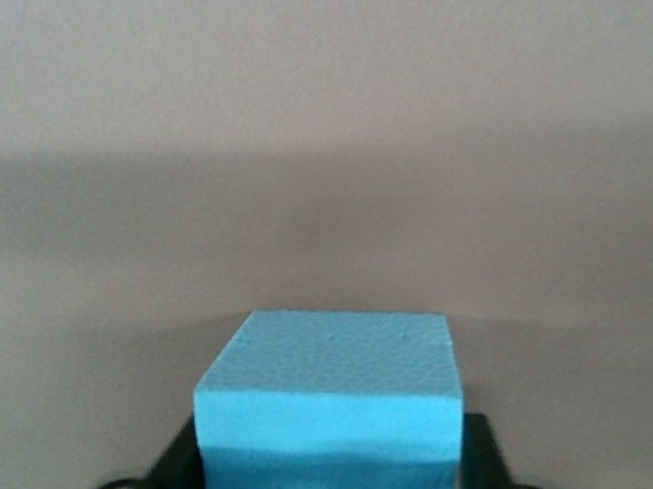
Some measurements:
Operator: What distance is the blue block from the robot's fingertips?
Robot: 5.4 centimeters.
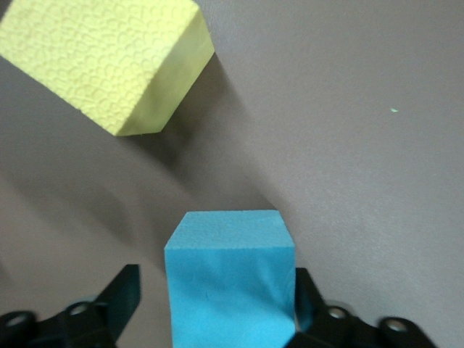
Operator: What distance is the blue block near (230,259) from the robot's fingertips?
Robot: 5.4 centimeters.
